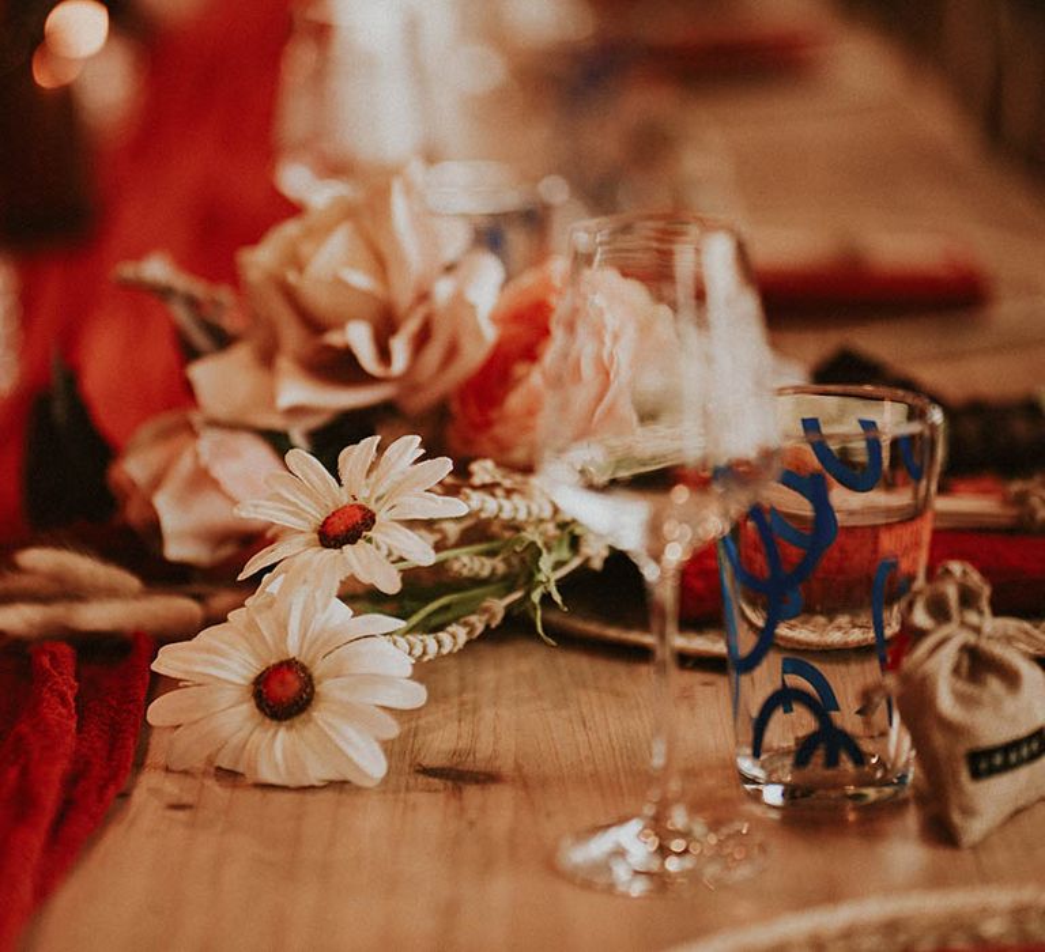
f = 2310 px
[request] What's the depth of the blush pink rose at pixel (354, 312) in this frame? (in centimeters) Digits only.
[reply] 89.1
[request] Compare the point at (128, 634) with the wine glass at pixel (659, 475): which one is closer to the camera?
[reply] wine glass at pixel (659, 475)
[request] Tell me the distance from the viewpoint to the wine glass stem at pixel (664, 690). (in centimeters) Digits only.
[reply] 69.1
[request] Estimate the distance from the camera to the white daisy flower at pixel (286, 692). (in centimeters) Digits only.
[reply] 75.2
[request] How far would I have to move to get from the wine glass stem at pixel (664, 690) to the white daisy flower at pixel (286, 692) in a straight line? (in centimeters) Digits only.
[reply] 13.4
